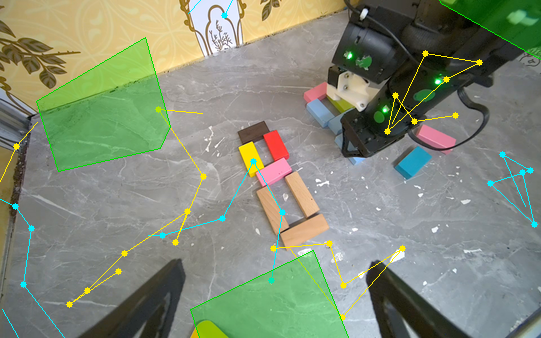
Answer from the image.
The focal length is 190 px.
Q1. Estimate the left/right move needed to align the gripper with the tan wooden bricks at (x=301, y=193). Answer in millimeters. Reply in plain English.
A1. For the tan wooden bricks at (x=301, y=193): 50 mm right.

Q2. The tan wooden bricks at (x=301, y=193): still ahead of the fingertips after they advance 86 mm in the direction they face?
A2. yes

